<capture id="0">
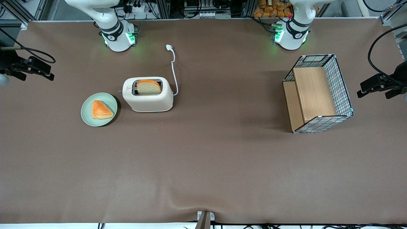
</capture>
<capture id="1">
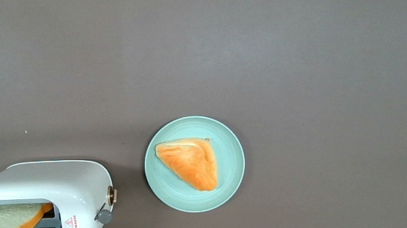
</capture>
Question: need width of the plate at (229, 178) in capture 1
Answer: 20.3 cm

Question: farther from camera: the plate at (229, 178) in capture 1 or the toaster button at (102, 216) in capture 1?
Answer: The plate

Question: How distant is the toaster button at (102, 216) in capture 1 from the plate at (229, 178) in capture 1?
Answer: 26.8 cm

